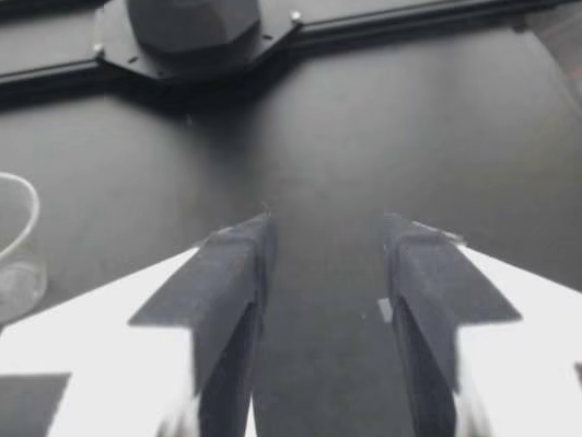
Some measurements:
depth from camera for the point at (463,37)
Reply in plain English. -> The depth of the point at (463,37) is 654mm.
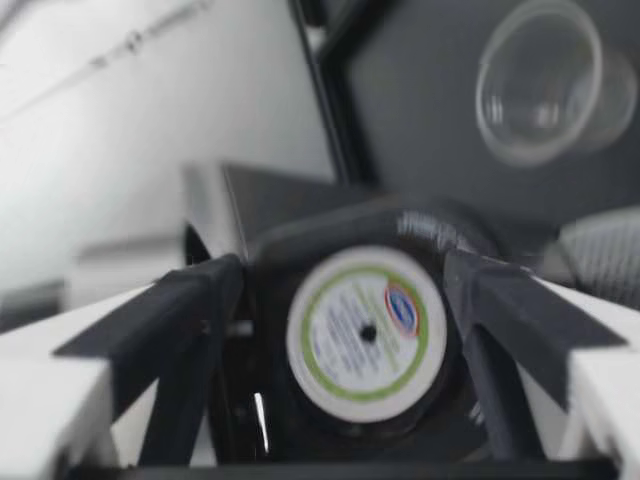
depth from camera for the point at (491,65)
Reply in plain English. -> The depth of the point at (491,65) is 431mm.
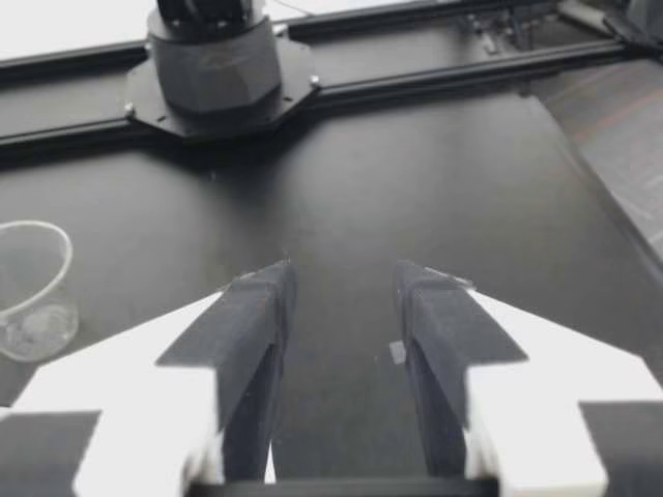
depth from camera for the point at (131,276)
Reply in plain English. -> The depth of the point at (131,276) is 525mm.
